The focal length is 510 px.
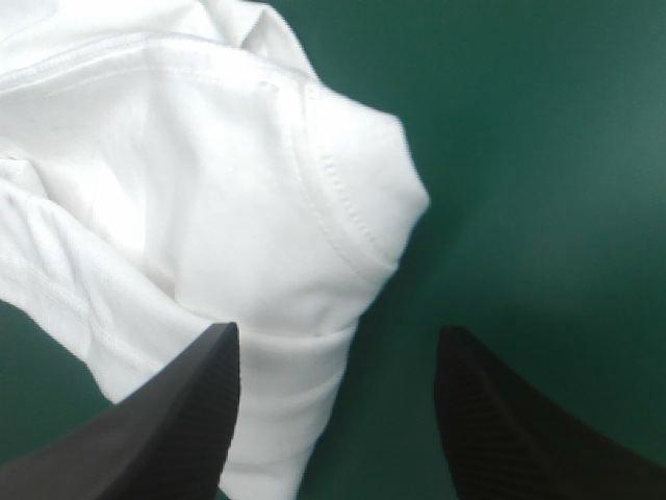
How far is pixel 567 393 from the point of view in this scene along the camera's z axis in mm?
132

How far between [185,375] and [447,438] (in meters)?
0.057

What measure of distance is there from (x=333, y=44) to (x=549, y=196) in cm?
8.5

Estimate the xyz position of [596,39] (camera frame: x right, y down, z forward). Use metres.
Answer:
(0.066, -0.047, 0.129)

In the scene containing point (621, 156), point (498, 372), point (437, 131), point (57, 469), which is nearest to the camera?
point (57, 469)

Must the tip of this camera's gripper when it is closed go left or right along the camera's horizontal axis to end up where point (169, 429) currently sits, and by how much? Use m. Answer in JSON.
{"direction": "left", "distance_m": 0.025}

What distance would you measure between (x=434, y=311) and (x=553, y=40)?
8.0 cm

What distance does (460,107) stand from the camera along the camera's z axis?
0.148 metres

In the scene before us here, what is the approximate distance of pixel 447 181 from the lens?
0.490ft

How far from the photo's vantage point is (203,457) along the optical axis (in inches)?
3.74

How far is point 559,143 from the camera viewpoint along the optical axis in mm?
133

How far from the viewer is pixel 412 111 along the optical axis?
0.512 feet

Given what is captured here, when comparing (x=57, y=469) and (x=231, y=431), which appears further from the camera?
(x=231, y=431)

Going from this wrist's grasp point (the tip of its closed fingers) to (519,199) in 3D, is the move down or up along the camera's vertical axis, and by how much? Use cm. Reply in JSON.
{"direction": "up", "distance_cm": 3.9}

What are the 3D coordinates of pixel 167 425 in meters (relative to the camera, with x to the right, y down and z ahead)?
(-0.024, 0.030, 0.077)

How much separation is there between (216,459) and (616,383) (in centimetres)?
9.5

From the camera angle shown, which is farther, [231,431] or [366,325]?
[366,325]

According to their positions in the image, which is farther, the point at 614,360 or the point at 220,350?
the point at 614,360

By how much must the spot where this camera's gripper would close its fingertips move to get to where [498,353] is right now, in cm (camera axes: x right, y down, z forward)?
(4.4, 0.3, 1.9)

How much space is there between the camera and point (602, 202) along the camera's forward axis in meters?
0.128

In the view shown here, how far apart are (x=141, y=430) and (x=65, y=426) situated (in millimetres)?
198

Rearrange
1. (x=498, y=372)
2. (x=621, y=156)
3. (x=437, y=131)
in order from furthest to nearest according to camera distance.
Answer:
(x=437, y=131), (x=621, y=156), (x=498, y=372)

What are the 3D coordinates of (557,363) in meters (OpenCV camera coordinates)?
(0.058, 0.035, 0.133)

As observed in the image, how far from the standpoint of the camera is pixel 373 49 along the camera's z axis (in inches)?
6.45

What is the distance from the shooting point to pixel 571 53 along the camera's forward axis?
132 mm

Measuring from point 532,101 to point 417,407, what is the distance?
0.308 feet

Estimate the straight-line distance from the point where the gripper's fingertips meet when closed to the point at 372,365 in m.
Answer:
0.045
